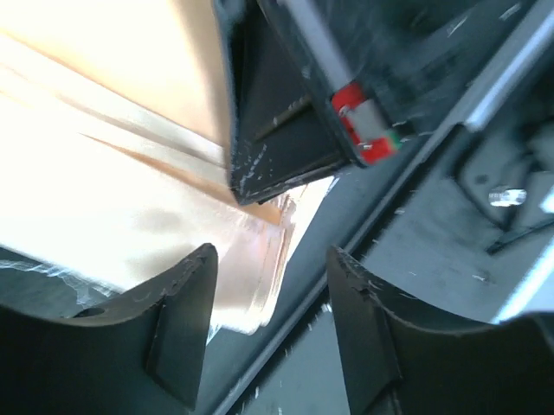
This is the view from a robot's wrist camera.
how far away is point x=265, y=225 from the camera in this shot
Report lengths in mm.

It's 175mm away.

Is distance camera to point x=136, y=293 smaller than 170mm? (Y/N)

Y.

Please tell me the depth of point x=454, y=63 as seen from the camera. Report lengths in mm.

Its depth is about 113mm.

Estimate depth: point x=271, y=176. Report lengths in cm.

It's 14.0cm away.

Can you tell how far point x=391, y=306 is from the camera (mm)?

It's 82mm away.

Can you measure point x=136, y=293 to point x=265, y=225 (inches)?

Roughly 3.6in in a straight line.

